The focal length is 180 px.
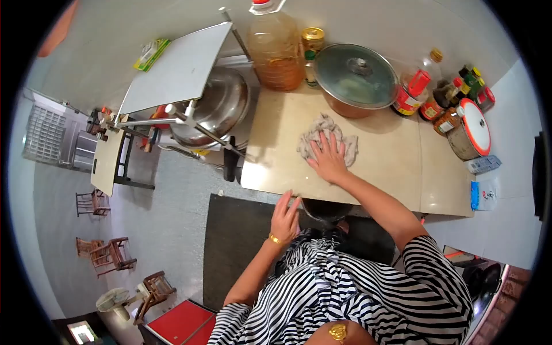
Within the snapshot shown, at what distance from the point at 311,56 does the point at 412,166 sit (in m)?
0.460

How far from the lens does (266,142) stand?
1.822ft

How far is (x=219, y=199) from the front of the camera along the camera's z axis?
4.435 ft

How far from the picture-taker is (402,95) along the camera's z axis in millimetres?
394

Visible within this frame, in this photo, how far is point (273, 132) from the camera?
555 mm

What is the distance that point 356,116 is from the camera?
47.2 cm

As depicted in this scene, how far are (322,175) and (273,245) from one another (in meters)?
0.229

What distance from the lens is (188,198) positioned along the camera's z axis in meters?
1.399

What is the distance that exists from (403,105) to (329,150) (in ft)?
0.986

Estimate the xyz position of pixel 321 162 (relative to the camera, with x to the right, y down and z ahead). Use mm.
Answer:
(123, -36, 481)

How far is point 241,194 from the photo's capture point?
131.3 cm

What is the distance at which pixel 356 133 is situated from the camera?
50.4 centimetres

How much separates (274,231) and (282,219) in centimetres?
4.5

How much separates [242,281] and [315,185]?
1.082 feet

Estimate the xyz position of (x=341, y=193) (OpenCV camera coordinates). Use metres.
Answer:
(0.182, 0.052, 0.484)

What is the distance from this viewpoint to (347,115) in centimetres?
49.7

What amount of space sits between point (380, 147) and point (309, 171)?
23.5 cm

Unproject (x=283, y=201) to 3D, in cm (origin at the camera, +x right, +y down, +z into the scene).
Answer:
(1.5, 6.8, 45.8)
